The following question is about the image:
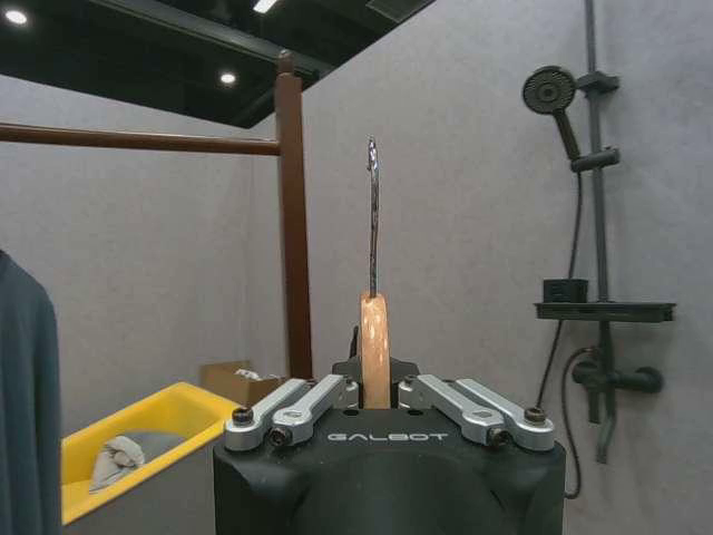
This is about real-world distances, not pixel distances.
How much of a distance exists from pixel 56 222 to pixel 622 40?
2270 mm

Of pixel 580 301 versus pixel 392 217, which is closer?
pixel 580 301

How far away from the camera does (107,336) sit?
2.07 m

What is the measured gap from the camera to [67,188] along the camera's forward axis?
2.03 m

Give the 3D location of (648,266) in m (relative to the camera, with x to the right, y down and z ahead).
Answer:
(0.681, -0.009, 0.995)

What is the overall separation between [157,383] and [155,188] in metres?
0.96

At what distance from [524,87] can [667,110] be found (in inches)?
12.58

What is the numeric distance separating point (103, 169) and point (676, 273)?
2274 millimetres

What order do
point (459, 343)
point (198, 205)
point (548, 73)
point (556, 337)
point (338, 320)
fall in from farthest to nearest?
point (198, 205)
point (338, 320)
point (459, 343)
point (556, 337)
point (548, 73)

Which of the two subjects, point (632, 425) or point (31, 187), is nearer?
point (632, 425)

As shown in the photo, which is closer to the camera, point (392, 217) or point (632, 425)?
point (632, 425)

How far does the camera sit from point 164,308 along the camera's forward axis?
2158 mm

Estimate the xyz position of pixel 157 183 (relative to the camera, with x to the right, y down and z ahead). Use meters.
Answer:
(-0.968, -0.435, 2.160)

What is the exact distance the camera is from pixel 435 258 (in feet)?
4.78

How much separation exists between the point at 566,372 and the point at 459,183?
0.64 m

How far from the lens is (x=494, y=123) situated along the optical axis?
50.99 inches

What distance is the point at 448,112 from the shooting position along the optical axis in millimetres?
1420

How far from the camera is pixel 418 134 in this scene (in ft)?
4.97

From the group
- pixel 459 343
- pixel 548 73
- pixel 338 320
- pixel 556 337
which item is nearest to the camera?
pixel 548 73

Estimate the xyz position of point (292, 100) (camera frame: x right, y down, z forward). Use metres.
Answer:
(-0.085, -0.242, 0.620)

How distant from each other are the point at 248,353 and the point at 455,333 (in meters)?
1.29

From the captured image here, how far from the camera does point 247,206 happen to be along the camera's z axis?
7.547 feet

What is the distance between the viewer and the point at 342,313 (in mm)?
1822
